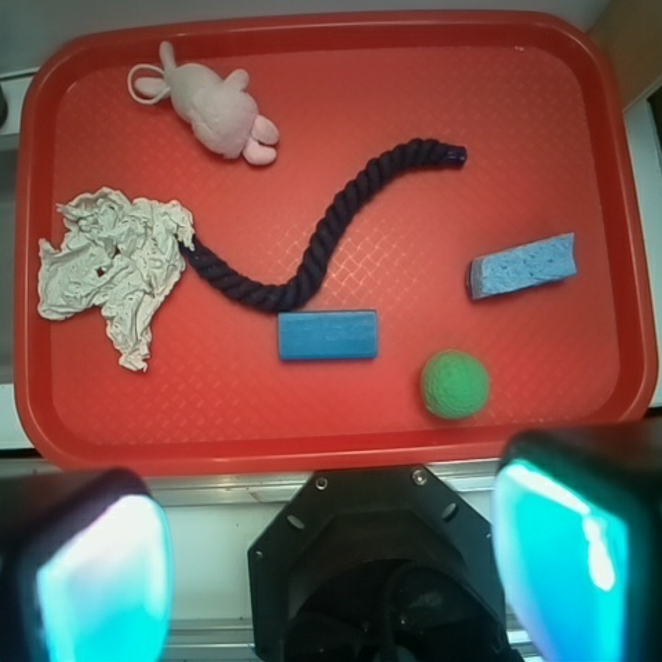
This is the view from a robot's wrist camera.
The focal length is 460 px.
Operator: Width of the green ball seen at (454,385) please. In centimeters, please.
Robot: It measures about 3.9cm.
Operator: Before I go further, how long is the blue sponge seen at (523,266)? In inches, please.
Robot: My estimate is 2.7in.
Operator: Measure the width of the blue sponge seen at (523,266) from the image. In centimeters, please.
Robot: It measures about 2.5cm.
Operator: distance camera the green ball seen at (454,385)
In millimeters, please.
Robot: Around 259mm.
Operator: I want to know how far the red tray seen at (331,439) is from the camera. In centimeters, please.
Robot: Looks like 28.7cm.
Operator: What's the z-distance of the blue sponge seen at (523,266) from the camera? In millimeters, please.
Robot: Approximately 281mm.
